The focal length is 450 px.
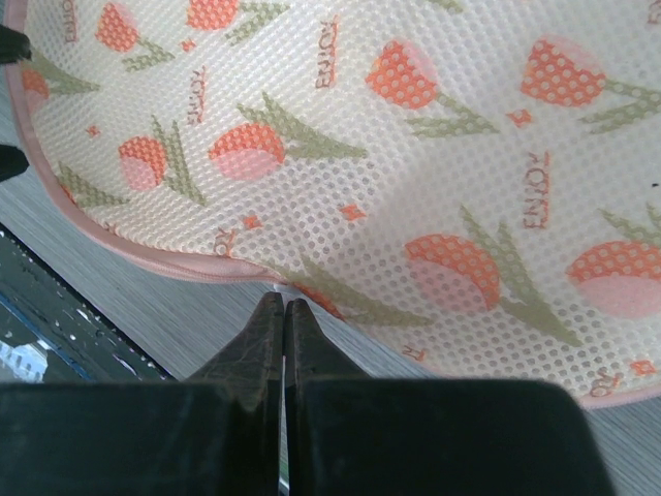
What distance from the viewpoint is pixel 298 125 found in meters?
0.148

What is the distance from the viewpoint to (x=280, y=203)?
0.149 meters

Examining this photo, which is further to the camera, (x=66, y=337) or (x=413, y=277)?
(x=66, y=337)

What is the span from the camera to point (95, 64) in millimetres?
175

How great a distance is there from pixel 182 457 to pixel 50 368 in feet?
1.304

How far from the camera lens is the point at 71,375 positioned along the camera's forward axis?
0.343 metres

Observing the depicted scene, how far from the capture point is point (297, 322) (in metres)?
0.115

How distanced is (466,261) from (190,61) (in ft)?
0.395

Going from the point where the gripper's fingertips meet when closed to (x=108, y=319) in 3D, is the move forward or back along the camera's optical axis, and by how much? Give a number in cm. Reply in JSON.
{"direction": "forward", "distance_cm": 17.0}

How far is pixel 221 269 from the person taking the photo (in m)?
0.151

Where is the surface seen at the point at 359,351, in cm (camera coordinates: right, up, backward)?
(1.6, -5.9, -25.5)

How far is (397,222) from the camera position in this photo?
0.143 metres

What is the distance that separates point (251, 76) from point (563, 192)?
0.106 metres

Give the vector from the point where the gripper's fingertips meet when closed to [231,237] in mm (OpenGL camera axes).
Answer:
(-19, 24, -4)

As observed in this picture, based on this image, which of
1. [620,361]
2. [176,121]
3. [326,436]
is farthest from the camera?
[176,121]

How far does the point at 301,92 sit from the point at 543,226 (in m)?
0.086

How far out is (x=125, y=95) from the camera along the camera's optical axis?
171mm

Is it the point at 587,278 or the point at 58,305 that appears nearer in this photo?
the point at 587,278

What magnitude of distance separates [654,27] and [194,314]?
0.847ft

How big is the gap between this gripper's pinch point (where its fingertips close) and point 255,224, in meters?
0.030

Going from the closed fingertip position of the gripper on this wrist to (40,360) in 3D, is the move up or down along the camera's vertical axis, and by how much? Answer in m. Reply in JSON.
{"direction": "down", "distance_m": 0.074}

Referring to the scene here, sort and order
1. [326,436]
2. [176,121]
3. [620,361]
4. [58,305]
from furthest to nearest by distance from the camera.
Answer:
1. [58,305]
2. [176,121]
3. [620,361]
4. [326,436]

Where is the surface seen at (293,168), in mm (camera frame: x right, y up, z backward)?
(-12, 26, -149)

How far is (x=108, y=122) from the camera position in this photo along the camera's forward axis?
0.173 m

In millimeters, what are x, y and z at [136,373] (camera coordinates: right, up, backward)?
(-145, -94, -323)

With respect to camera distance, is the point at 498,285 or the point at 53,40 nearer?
the point at 498,285
